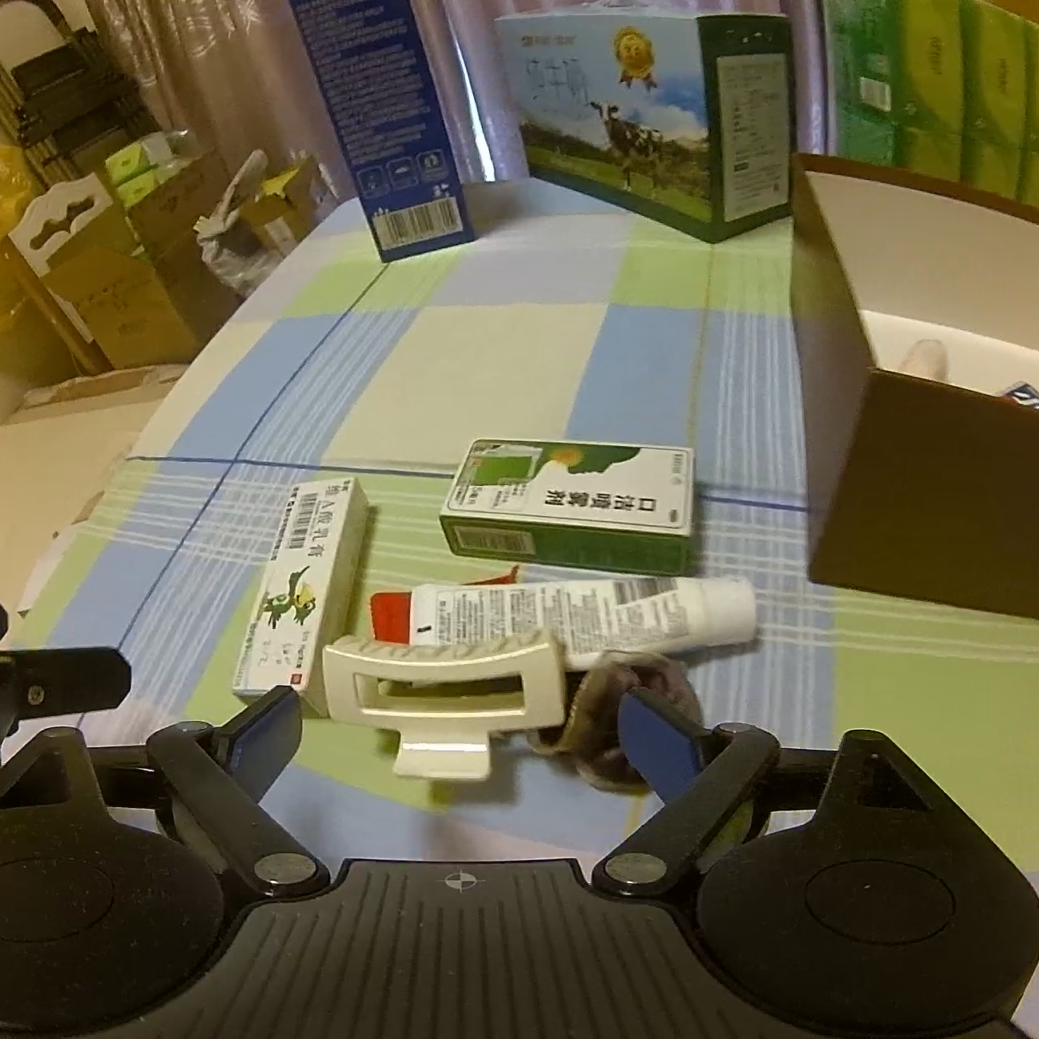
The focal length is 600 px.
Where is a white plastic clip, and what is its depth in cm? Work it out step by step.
Pixel: (374, 683)
Edge pixels: (443, 646), (447, 778)
Span in the image = √((447 - 443)² + (778 - 646)²) = 132 px
True span ≈ 4.7 cm
Depth = focal length · true span / span in the image = 600 · 4.7 / 132 = 21.4 cm
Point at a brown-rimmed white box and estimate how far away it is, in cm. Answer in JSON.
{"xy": [942, 492], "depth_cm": 16.4}
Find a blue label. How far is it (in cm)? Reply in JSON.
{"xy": [365, 45], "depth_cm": 33.4}
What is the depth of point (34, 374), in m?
1.222
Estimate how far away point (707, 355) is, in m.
0.335
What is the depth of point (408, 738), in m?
0.209
